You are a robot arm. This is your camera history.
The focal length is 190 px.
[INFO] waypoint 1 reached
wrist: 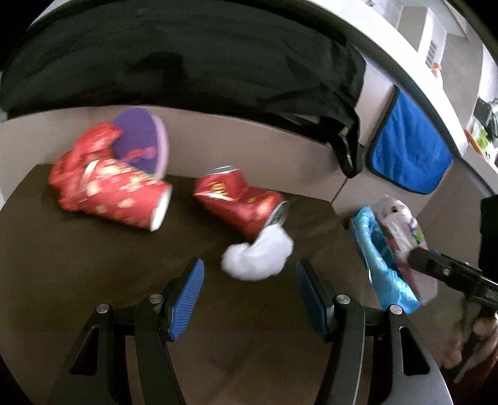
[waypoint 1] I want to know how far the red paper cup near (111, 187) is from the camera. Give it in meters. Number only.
0.141
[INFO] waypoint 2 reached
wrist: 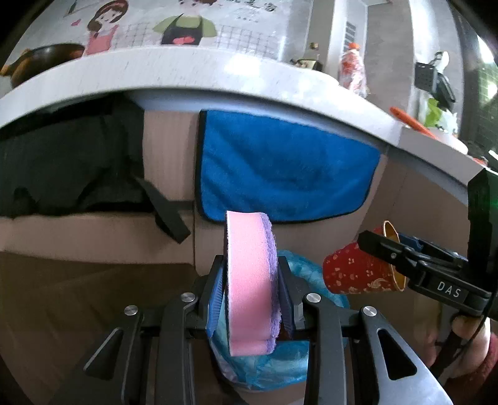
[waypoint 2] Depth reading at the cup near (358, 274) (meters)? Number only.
0.176
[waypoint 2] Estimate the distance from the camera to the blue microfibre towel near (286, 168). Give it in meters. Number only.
0.275
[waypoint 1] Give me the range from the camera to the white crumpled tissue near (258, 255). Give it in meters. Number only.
0.170
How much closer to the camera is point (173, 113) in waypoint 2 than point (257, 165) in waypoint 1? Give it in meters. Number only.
0.081
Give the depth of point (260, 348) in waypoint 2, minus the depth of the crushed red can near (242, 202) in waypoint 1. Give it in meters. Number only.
-0.112
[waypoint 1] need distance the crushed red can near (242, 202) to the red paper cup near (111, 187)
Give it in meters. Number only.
0.132
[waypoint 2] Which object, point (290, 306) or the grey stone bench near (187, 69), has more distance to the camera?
grey stone bench near (187, 69)
